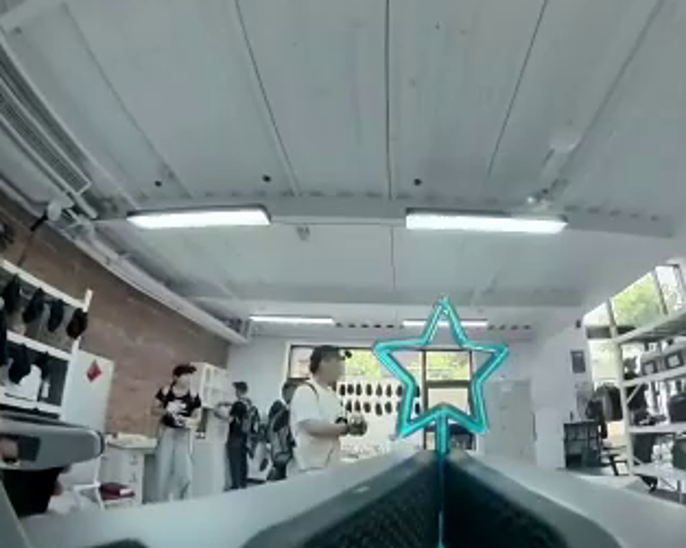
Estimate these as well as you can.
I'd like to know the distance between the surface at (256, 208) and the surface at (344, 339). Answer in feet. Number only.
12.3
camera to the surface at (344, 339) distance pls
Answer in feet. Number only.
18.9
What's the distance from my viewpoint to the surface at (488, 12) (feet)? Number only.
4.0
does the surface at (256, 208) sit closer to the lens than the surface at (265, 201) does
True or false?
True
